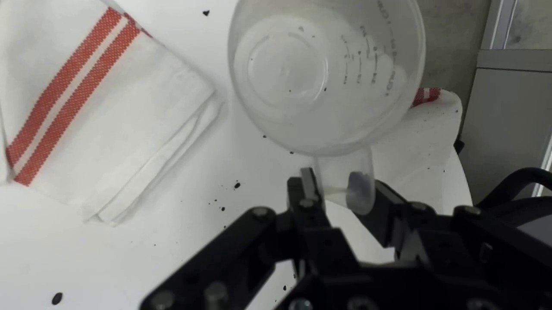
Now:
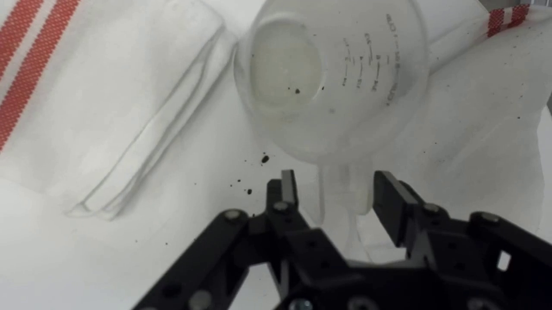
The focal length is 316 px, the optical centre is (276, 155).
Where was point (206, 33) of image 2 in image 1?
[201, 96]
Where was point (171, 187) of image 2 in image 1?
[164, 203]
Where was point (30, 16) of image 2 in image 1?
[71, 76]
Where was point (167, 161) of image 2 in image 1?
[162, 183]
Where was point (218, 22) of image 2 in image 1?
[211, 89]
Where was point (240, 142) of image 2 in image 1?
[219, 172]
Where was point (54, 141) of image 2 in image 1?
[78, 166]
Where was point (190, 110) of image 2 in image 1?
[184, 149]
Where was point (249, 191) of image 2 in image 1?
[223, 208]
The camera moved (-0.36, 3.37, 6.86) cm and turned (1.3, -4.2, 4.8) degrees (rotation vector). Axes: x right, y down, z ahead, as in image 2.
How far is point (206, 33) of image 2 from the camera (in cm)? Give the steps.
Same point in image 1: (201, 96)
Lens distortion: small
Corrected for the turn = (201, 96) rotated by (-1.3, 4.2, -4.8) degrees = (221, 110)
Shift in y = 110 - 33 = 77 px
Pixels from centre = 110 - 155 = -45 px
Depth = (focal length × move down - pixels from centre × move ahead) / shift = (316 × 3.37 - (-45) × 6.86) / 77 = (1064.92 - (-308.7)) / 77 = 1373.62 / 77 = 17.8 cm
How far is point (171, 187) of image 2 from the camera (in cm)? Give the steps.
Same point in image 1: (164, 203)
Lens distortion: small
Corrected for the turn = (164, 203) rotated by (-1.3, 4.2, -4.8) degrees = (194, 217)
Shift in y = 217 - 187 = 30 px
Pixels from centre = 217 - 155 = 62 px
Depth = (focal length × move down - pixels from centre × move ahead) / shift = (316 × 3.37 - 62 × 6.86) / 30 = (1064.92 - 425.32) / 30 = 639.6 / 30 = 21.3 cm
